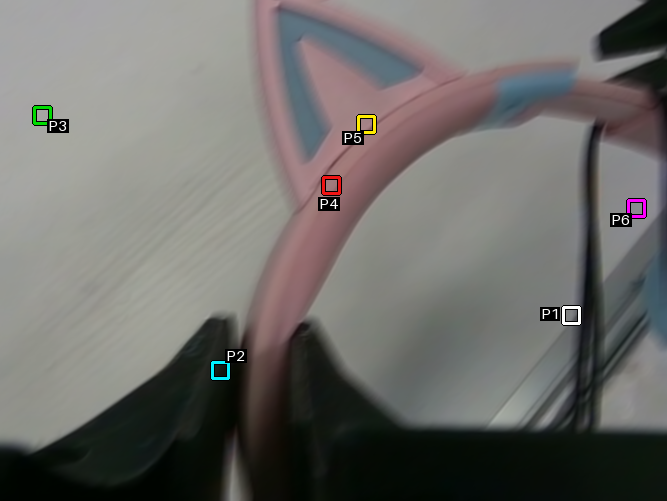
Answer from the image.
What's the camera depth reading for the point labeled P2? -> About 4.5 inches.
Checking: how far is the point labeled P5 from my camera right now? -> About 5.7 inches.
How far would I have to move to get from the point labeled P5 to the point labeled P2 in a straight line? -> About 2.5 inches.
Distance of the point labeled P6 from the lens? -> About 17.5 inches.
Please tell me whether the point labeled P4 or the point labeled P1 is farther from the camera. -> The point labeled P1.
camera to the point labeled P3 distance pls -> About 13.8 inches.
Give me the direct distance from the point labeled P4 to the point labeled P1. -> About 12.5 inches.
